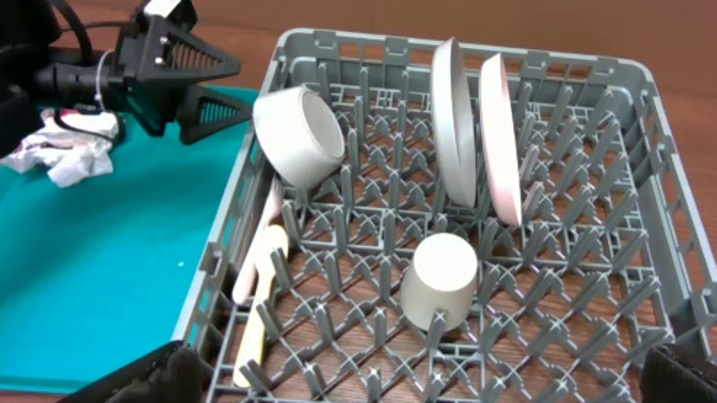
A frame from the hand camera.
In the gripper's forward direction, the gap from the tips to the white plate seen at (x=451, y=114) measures 35 cm.
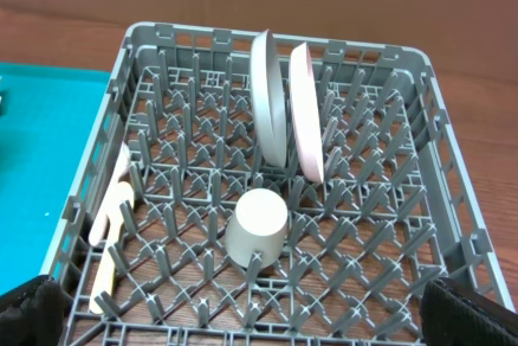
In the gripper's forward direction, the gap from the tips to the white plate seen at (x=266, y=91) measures 35 cm.
